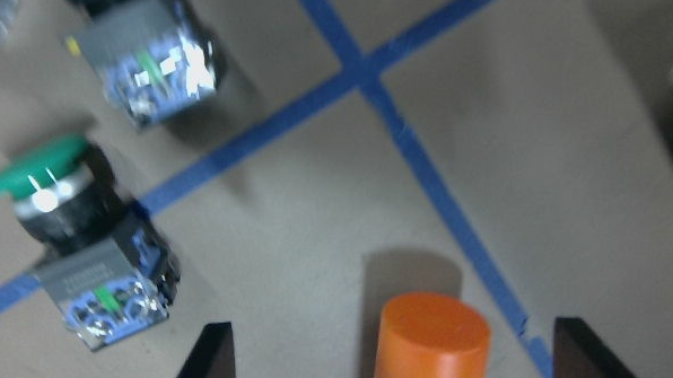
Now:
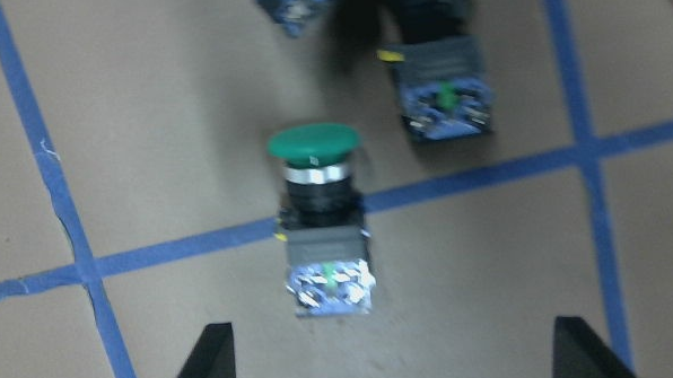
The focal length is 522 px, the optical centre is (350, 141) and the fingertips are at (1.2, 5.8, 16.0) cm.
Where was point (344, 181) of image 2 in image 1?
[84, 194]
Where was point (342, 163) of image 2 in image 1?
[72, 174]
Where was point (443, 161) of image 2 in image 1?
[209, 133]
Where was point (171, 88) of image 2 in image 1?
out of view
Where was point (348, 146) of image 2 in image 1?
[66, 155]
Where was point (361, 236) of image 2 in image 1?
[128, 245]
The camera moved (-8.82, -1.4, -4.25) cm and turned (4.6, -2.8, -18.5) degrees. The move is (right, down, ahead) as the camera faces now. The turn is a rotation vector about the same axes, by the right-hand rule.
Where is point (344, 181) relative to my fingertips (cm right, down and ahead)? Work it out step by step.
Match in image 1: (84, 194)
Lens distortion: small
Corrected for the turn = (84, 194) rotated by (-4.6, 2.8, 18.5) degrees = (104, 152)
Shift in x = 104 − 344 = -240 px
Pixels from centre = 104 − 350 = -246 px
Depth = (focal length × move right − pixels from centre × move ahead) / shift = (522 × (-8.82) − (-246) × (-4.25)) / (-240) = (-4604.04 − 1045.5) / (-240) = -5649.54 / (-240) = 23.5 cm
Right of the camera = (x − centre x) × depth / focal length = (344 − 350) × 23.5 / 522 = -0.3 cm
Down from the camera = (y − centre y) × depth / focal length = (181 − 141) × 23.5 / 522 = 1.8 cm
Offset = (right, down, depth) − fingertips = (-0.3, 1.8, 23.5) − (1.2, 5.8, 16.0) = (-1.5, -4.0, 7.5) cm
Between the fingers? no
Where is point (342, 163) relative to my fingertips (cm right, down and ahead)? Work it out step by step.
Match in image 1: (72, 174)
Lens distortion: small
Corrected for the turn = (72, 174) rotated by (-4.6, 2.8, 18.5) degrees = (100, 130)
Shift in x = 100 − 342 = -242 px
Pixels from centre = 100 − 350 = -250 px
Depth = (focal length × move right − pixels from centre × move ahead) / shift = (522 × (-8.82) − (-250) × (-4.25)) / (-242) = (-4604.04 − 1062.5) / (-242) = -5666.54 / (-242) = 23.4 cm
Right of the camera = (x − centre x) × depth / focal length = (342 − 350) × 23.4 / 522 = -0.4 cm
Down from the camera = (y − centre y) × depth / focal length = (163 − 141) × 23.4 / 522 = 1.0 cm
Offset = (right, down, depth) − fingertips = (-0.4, 1.0, 23.4) − (1.2, 5.8, 16.0) = (-1.6, -4.8, 7.4) cm
Between the fingers? no
